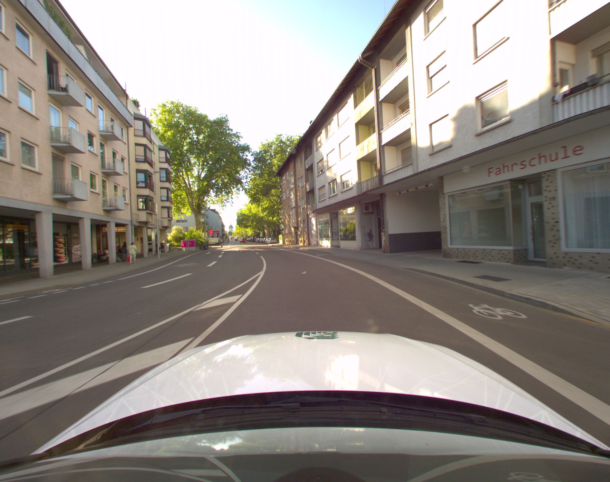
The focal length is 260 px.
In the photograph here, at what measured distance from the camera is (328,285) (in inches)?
287

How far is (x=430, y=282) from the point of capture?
24.2ft

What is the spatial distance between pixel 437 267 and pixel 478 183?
3895 mm

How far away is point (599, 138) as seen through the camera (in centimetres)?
645

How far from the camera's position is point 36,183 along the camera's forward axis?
43.7 feet

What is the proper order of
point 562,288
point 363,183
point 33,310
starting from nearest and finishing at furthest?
point 562,288
point 33,310
point 363,183

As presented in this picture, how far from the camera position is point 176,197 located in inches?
1910

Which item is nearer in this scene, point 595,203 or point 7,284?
point 595,203

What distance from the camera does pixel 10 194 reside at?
11.7m

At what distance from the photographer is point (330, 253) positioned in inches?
730

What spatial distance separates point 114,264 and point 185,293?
17.0m

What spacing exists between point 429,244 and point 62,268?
24368 millimetres

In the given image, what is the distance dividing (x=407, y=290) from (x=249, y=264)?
8871 millimetres

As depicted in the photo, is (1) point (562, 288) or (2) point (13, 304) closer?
(1) point (562, 288)

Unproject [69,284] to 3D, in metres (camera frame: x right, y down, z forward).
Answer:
(-9.61, 1.75, 10.93)

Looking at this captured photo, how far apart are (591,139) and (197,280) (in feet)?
41.2

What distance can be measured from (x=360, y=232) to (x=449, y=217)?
843 cm

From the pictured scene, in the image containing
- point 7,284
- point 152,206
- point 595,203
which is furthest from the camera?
point 152,206

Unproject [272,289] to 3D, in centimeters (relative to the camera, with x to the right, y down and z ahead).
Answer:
(-88, 128, 709)

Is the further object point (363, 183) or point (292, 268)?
point (363, 183)

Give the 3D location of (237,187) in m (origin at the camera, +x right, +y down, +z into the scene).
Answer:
(-15.42, -12.28, 59.89)

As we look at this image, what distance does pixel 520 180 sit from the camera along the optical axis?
29.5 feet

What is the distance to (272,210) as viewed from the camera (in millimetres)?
51050
